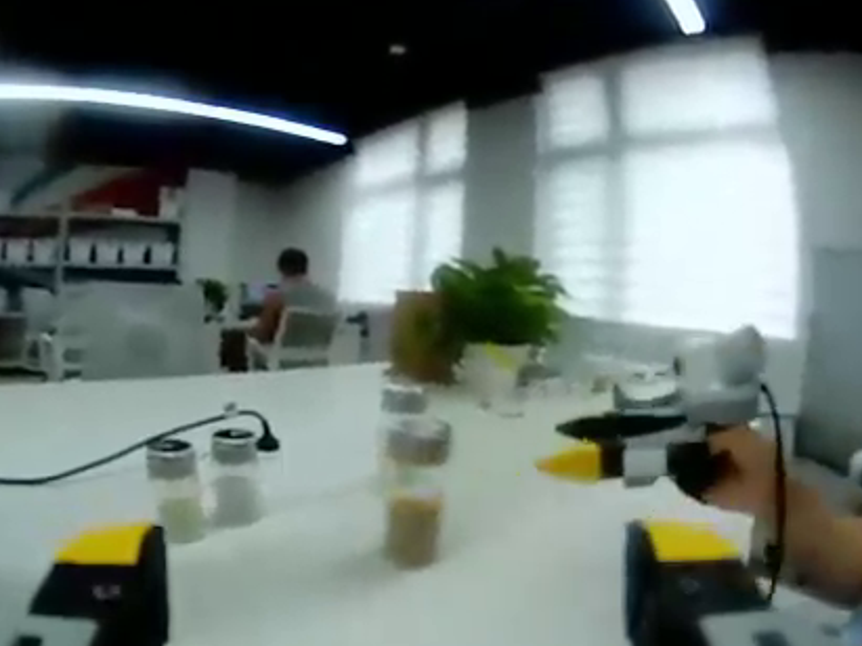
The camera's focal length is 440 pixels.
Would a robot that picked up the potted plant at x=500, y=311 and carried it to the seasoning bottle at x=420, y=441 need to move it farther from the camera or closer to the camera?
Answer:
closer
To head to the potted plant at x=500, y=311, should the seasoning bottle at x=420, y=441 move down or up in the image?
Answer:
up
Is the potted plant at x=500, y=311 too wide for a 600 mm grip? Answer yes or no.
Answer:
no
